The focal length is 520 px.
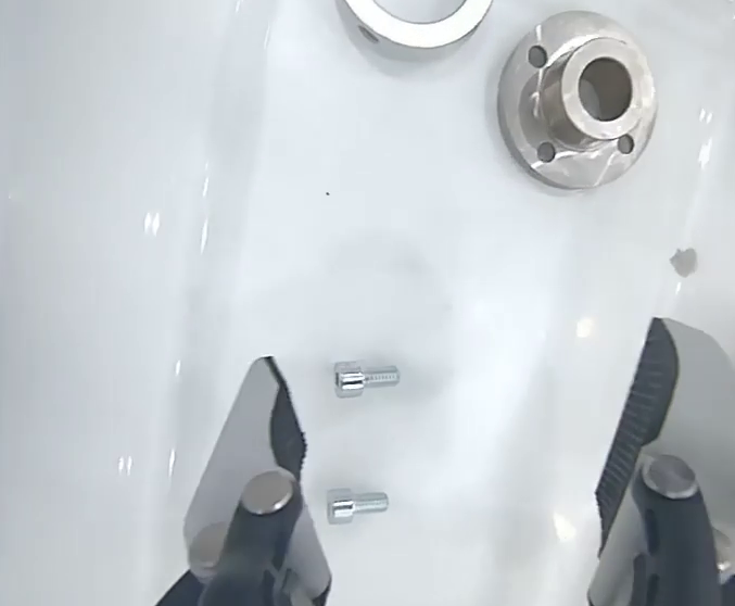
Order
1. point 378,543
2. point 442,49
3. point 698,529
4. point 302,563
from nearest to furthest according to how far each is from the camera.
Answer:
point 698,529
point 302,563
point 442,49
point 378,543

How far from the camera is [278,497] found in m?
0.087

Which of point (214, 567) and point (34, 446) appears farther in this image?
point (34, 446)

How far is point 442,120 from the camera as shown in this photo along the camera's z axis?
184 mm

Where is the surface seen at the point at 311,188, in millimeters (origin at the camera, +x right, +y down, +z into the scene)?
(-20, -38, 186)

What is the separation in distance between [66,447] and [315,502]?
8.5cm

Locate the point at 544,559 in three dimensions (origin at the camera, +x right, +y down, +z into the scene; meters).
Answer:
(0.074, 0.114, 0.214)

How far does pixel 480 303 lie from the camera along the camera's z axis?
7.67 inches

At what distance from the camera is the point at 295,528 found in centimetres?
8.6

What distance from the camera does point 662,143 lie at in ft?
0.609

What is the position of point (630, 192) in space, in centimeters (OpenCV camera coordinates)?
(10.0, -4.2, 18.9)

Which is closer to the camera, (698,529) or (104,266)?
(698,529)

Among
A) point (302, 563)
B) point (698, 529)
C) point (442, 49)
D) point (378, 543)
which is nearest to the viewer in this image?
point (698, 529)

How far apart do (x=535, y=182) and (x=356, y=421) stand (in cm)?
11.2

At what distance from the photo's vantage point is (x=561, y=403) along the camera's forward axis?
0.203m

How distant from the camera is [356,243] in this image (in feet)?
0.622

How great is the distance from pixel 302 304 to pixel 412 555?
0.111 meters

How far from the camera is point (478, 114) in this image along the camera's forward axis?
184mm

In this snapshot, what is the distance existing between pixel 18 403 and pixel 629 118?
0.219 metres

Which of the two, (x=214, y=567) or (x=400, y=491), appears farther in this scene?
(x=400, y=491)

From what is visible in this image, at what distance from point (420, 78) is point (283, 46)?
0.045 m

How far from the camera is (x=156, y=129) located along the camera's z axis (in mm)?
180

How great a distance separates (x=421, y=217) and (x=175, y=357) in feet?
0.316
